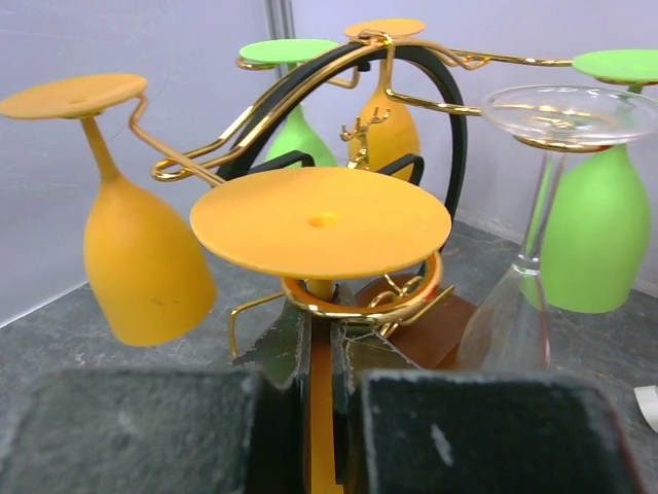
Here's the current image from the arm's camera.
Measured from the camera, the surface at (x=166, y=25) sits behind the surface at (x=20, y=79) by 3.5 inches.
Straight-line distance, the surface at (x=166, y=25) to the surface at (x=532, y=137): 22.6 inches.
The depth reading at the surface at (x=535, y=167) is 18.5 inches.
